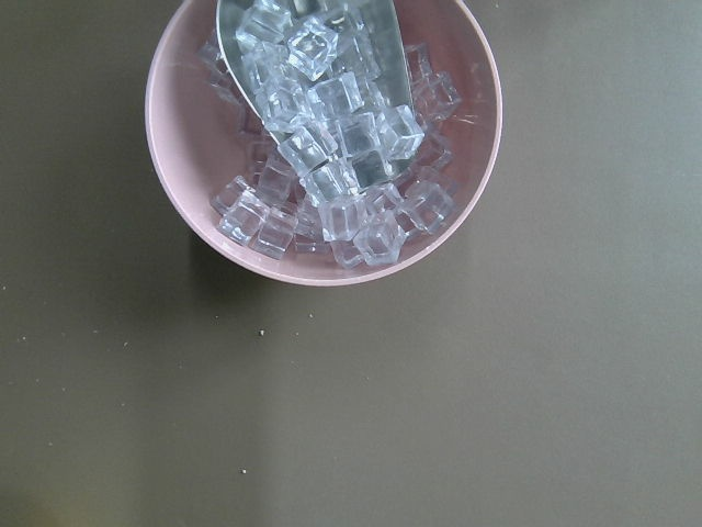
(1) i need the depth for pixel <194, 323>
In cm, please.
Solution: approx. 36.5 centimeters
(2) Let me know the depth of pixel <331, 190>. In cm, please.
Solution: approx. 29.4 centimeters
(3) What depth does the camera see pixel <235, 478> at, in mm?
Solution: approx. 359 millimeters
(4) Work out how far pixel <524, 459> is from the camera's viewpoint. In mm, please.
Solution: approx. 363 millimeters
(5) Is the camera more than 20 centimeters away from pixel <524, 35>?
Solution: yes
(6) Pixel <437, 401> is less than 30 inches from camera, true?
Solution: yes
